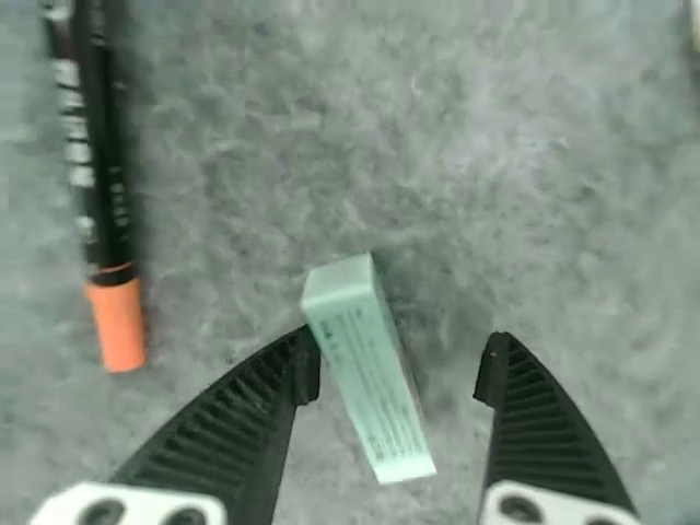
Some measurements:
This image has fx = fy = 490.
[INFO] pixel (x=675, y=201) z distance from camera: 4.3 inches.
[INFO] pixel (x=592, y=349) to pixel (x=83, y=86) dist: 5.0 inches.
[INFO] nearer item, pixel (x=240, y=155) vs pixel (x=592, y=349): Pixel (x=240, y=155).
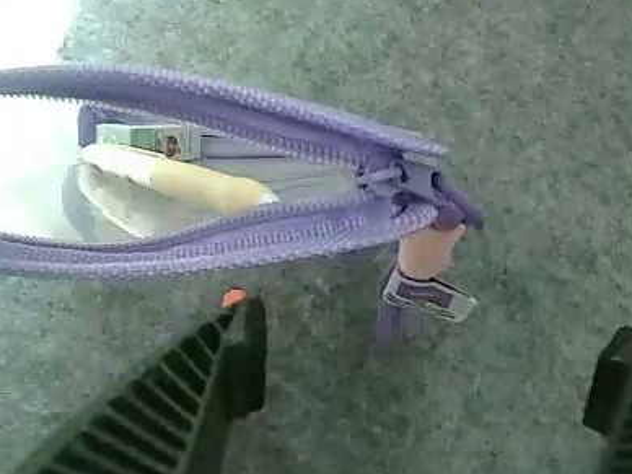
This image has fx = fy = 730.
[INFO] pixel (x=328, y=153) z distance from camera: 6.1 inches.
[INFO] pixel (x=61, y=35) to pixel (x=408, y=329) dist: 8.7 inches.
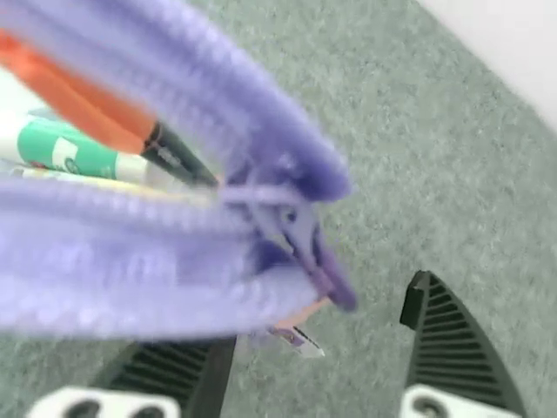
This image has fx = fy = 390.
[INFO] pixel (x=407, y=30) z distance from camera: 13.8 inches.
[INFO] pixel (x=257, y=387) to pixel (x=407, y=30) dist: 12.4 inches.
